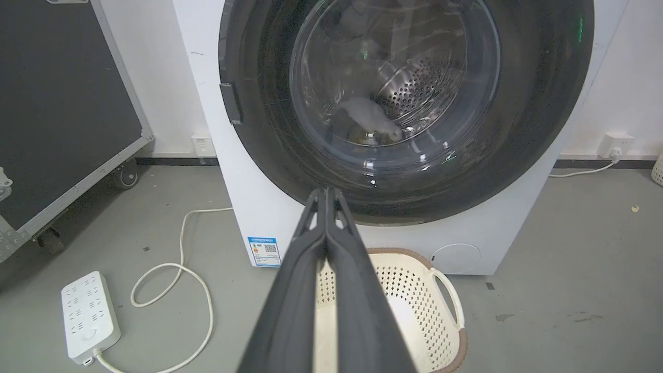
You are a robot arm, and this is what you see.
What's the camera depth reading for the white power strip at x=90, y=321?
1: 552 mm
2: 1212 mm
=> 1
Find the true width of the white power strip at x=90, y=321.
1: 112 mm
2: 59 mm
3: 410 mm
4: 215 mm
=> 1
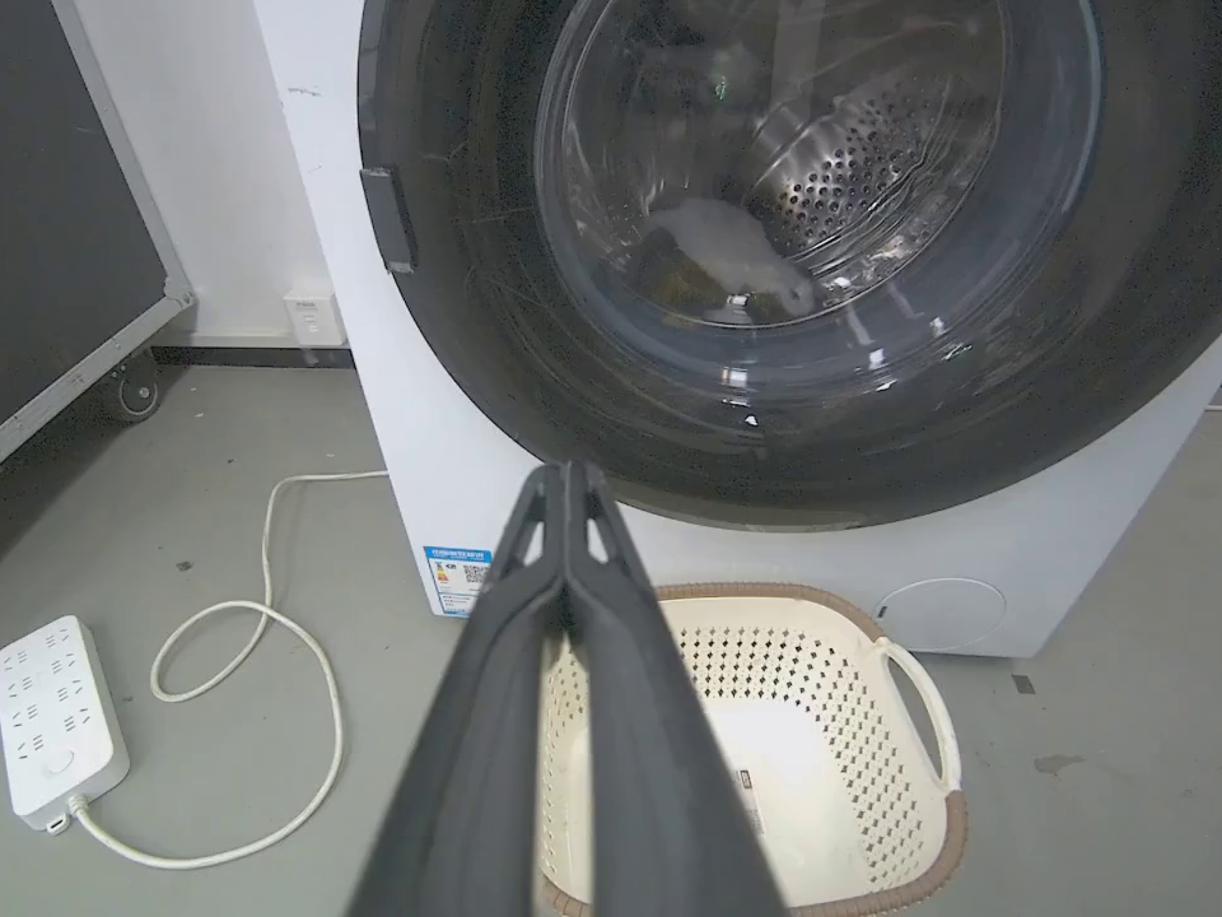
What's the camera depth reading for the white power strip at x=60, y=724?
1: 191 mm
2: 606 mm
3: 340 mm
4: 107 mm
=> 2
